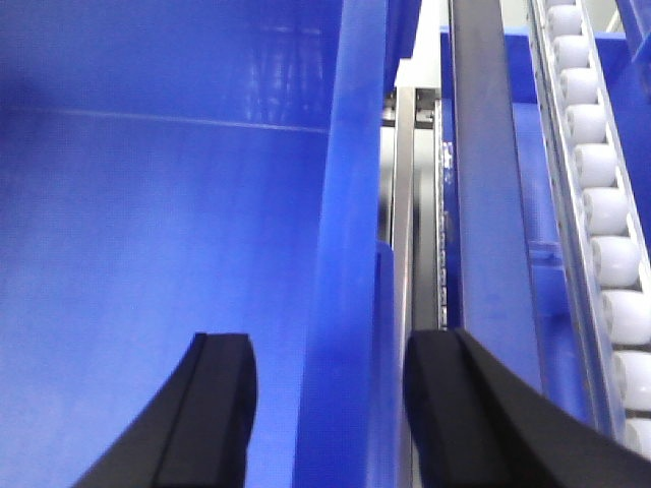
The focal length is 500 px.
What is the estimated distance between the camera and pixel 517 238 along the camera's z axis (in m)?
0.292

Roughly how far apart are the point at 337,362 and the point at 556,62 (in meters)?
0.341

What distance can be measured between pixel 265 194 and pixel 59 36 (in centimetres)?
14.8

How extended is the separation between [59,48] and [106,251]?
4.88 inches

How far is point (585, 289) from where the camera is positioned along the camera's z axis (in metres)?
0.296

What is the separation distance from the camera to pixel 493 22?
1.274ft

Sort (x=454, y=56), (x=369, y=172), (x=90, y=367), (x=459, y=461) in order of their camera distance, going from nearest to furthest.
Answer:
(x=459, y=461)
(x=369, y=172)
(x=90, y=367)
(x=454, y=56)

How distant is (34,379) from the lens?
277mm

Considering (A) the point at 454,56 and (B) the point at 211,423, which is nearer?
(B) the point at 211,423

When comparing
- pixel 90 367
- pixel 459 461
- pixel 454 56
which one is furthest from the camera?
pixel 454 56

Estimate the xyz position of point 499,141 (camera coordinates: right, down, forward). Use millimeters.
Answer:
(114, -57, 326)

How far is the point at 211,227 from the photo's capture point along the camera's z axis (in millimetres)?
315

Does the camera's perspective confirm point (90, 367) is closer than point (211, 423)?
No

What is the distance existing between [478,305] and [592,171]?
13.7 cm

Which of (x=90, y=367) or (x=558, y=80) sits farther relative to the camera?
(x=558, y=80)

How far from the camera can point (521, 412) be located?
8.1cm

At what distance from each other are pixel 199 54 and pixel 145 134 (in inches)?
3.20

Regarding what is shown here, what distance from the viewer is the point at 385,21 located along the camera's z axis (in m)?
0.208

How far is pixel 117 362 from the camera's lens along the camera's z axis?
0.915 ft

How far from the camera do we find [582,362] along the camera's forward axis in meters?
0.289

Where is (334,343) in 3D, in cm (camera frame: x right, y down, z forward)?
(0.4, 3.5, 15.6)

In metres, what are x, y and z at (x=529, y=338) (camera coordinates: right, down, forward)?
(0.107, 0.056, 0.264)

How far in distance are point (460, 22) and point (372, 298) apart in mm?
300
